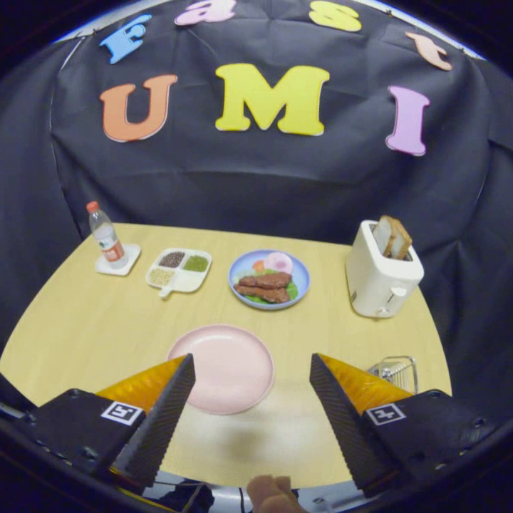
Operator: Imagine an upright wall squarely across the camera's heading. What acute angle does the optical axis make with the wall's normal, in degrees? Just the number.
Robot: 41
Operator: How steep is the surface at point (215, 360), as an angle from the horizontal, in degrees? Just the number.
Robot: 1
